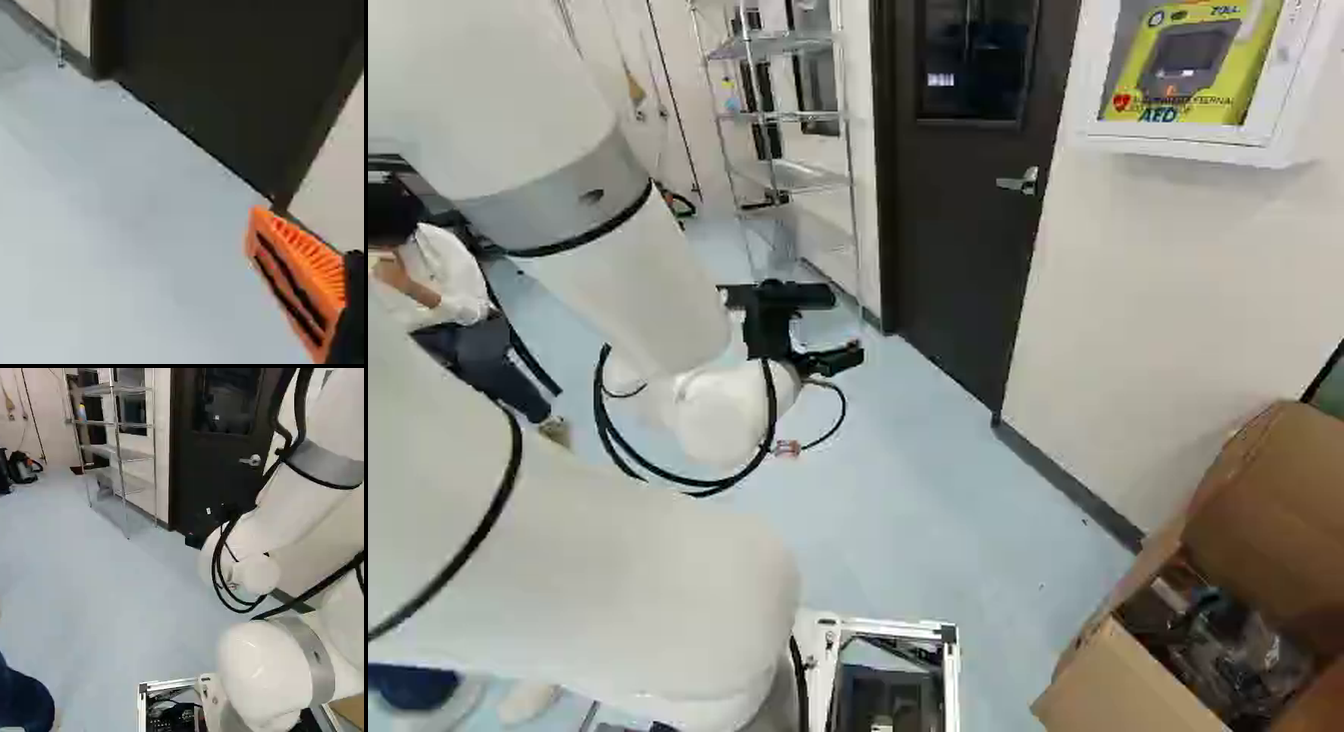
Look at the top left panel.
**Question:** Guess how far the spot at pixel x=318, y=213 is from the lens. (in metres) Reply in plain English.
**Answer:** 1.08 m, roughly.

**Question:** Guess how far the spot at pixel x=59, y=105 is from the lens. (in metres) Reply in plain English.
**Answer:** 1.40 m, roughly.

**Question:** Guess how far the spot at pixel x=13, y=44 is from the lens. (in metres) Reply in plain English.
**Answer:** 1.64 m, roughly.

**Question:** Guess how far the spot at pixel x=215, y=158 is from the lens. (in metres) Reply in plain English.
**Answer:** 1.34 m, roughly.

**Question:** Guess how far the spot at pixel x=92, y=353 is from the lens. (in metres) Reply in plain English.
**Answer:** 0.86 m, roughly.

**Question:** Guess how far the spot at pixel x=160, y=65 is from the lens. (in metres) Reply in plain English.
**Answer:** 1.34 m, roughly.

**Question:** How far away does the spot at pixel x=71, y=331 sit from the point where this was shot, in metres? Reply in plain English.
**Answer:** It's 0.88 m away.

